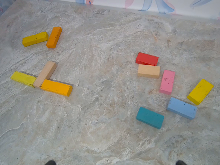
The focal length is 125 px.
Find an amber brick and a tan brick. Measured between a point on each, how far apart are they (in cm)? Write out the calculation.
Amber brick: at (56, 87), depth: about 35.8 cm
Tan brick: at (45, 74), depth: about 38.3 cm
Gap in the image plane: about 6.0 cm
Depth gap = 38.3 - 35.8 = 2.5 cm
Distance = sqrt(gap in the image plane^2 + depth gap^2) = sqrt(6.0^2 + 2.5^2) = 6.5 cm
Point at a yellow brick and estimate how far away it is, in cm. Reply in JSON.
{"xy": [23, 78], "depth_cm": 38.6}
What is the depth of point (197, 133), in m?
0.286
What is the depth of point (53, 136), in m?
0.318
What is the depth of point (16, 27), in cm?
51.8
